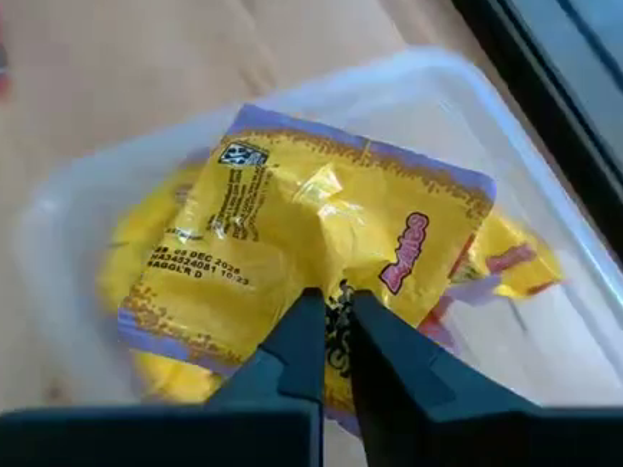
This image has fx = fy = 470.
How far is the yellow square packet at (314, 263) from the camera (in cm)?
12.0
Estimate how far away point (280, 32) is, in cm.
25.5
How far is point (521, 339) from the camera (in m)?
0.236
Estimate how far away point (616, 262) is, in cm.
27.3
